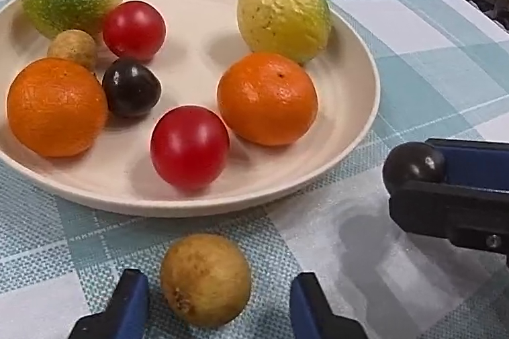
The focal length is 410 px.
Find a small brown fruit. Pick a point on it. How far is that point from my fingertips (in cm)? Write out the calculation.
Where the fingertips would meet: pixel (218, 282), depth: about 13.1 cm
Small brown fruit: pixel (207, 288), depth: about 13.5 cm
Forward = object depth - fingertip depth = 13.5 - 13.1 = 0.4 cm
Right of the fingertips: about -0.4 cm
Down from the fingertips: about 0.3 cm
Straight-line distance = sqrt(forward^2 + right^2 + down^2) = sqrt(0.4^2 + (-0.4)^2 + 0.3^2) = 0.6 cm
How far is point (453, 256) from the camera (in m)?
0.184
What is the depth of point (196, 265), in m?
0.139
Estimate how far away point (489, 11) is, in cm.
155.9
